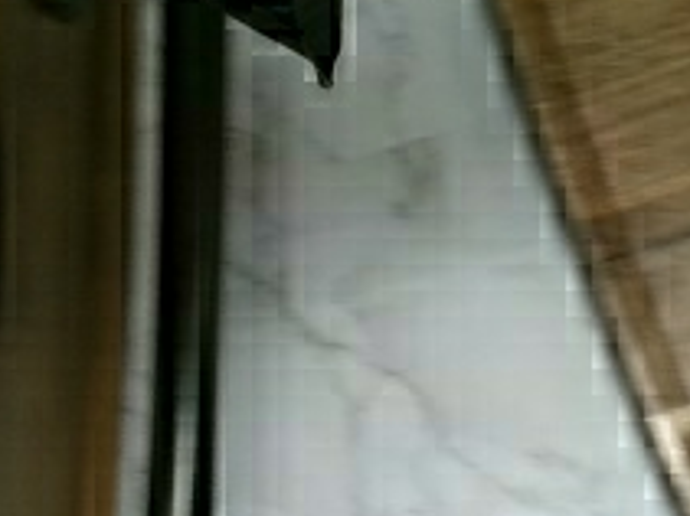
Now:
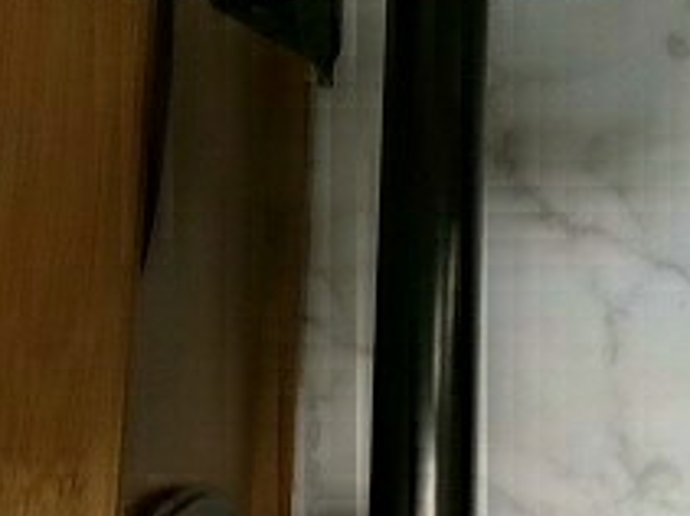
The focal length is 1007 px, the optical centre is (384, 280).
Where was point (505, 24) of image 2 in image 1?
[277, 190]
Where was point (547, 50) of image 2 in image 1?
[308, 211]
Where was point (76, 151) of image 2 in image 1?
out of view
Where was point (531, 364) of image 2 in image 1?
[292, 447]
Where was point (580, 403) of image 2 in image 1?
[327, 476]
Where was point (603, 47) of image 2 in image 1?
[349, 210]
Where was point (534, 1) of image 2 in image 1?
[299, 173]
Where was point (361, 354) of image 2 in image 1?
hidden
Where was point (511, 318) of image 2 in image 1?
[278, 413]
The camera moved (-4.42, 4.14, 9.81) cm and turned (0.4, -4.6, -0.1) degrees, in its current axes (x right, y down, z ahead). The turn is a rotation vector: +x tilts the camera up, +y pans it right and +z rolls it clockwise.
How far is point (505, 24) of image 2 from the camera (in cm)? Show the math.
Same point in image 1: (277, 190)
Lens distortion: small
With the camera's turn undone = (277, 190) rotated by (-0.4, 4.6, 0.1) degrees = (358, 197)
Shift in y = 197 - 24 = 173 px
Pixels from centre = 197 - 280 = -83 px
Depth = (focal length * move down - pixels from centre * move ahead) / shift = (1007 * 4.14 - (-83) * 9.81) / 173 = (4168.98 - (-814.23)) / 173 = 4983.21 / 173 = 28.8 cm
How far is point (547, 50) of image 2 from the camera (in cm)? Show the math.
Same point in image 1: (308, 211)
Lens distortion: small
With the camera's turn undone = (308, 211) rotated by (-0.4, 4.6, 0.1) degrees = (389, 218)
Shift in y = 218 - 50 = 168 px
Pixels from centre = 218 - 280 = -62 px
Depth = (focal length * move down - pixels from centre * move ahead) / shift = (1007 * 4.14 - (-62) * 9.81) / 168 = (4168.98 - (-608.22)) / 168 = 4777.2 / 168 = 28.4 cm
